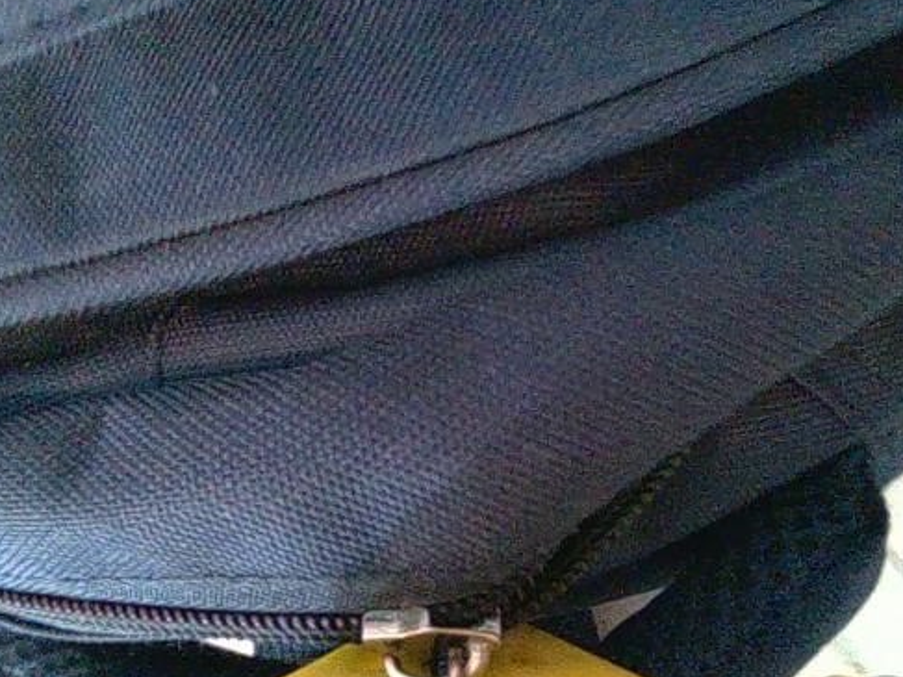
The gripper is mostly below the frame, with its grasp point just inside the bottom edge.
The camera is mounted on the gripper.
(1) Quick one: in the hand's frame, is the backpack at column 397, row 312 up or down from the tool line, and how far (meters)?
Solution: up by 0.045
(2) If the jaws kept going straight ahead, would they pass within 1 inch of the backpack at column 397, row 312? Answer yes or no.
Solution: no
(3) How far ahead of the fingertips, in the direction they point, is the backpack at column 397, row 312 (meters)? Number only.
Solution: 0.007
